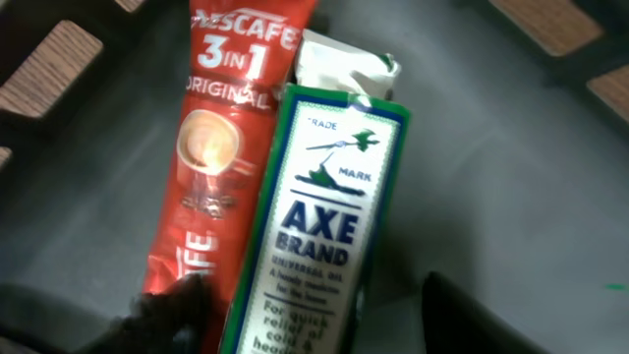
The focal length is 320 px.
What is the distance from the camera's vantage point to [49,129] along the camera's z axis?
0.09m

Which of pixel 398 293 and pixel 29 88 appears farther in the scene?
pixel 398 293

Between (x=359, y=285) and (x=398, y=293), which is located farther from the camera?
(x=398, y=293)

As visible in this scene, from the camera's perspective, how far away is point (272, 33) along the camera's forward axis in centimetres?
8.1

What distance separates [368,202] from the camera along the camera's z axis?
0.07m

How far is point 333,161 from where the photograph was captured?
69 millimetres

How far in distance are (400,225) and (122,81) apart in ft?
0.30

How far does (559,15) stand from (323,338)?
3.54 inches

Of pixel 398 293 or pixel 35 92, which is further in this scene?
pixel 398 293

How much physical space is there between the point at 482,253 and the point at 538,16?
0.217ft

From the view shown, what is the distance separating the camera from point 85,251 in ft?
0.32

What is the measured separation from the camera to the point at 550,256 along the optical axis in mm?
99

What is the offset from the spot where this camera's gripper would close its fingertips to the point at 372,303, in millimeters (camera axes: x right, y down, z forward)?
(19, 6, 4)

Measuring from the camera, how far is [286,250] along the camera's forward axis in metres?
0.07

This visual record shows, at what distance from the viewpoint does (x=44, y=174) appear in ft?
0.30

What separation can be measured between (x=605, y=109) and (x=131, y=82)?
131 mm

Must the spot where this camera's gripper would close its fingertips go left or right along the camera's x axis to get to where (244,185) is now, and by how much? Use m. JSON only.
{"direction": "left", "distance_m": 0.017}

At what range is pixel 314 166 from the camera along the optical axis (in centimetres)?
6.9

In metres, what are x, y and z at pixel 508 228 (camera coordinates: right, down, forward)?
(0.060, 0.016, 0.098)

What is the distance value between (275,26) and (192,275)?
67 mm

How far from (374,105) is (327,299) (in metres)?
0.04

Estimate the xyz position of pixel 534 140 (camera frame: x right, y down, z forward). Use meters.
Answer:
(0.065, -0.011, 0.094)

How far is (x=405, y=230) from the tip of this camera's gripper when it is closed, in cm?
3.4

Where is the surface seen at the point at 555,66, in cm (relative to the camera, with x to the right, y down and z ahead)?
(6.2, -2.9, 8.2)
